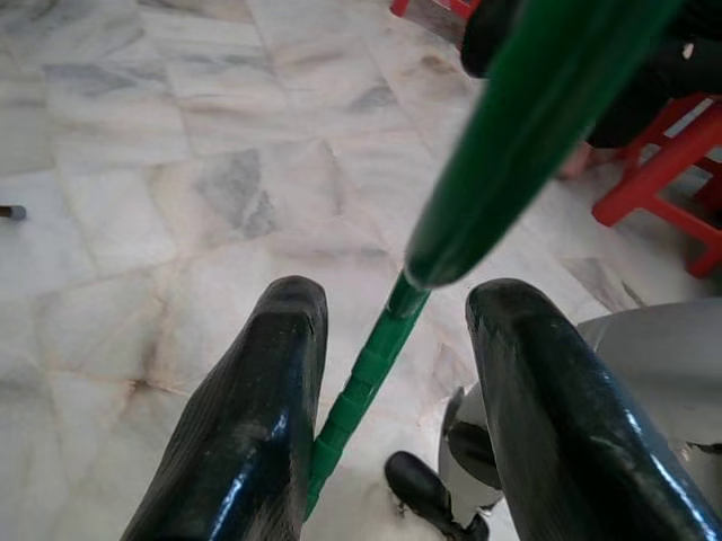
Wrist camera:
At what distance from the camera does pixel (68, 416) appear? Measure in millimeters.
Somewhere near 697 mm.
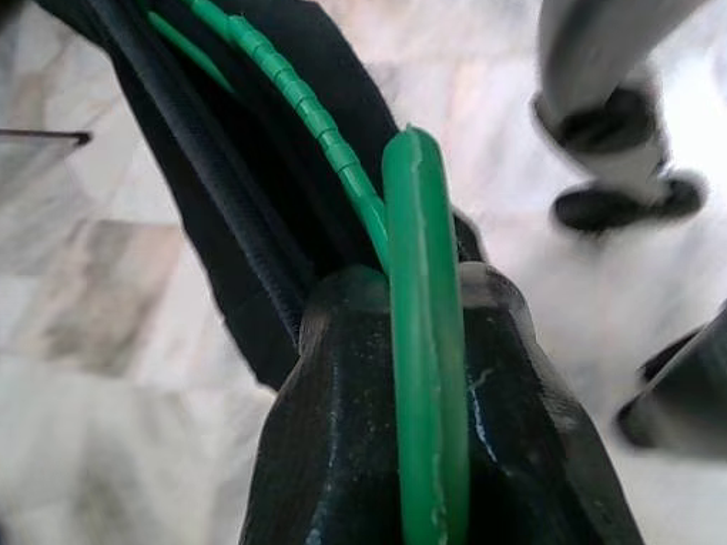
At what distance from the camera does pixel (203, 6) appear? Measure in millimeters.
Somewhere near 118 mm.
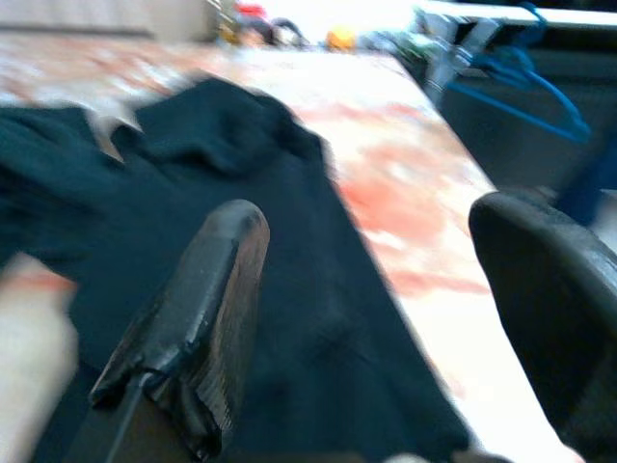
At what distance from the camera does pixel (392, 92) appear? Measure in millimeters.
Somewhere near 599 mm.
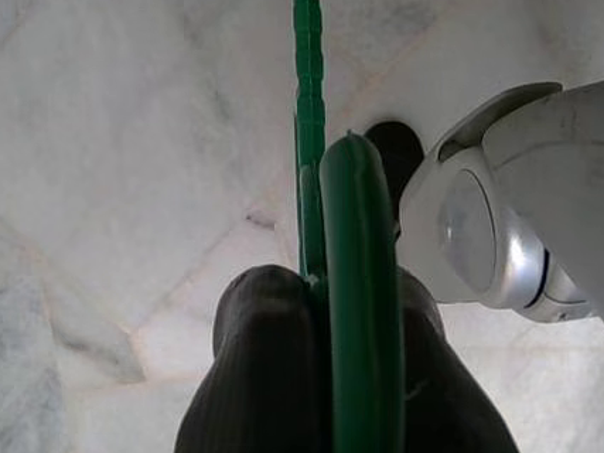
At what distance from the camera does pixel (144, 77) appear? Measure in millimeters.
Somewhere near 594 mm.
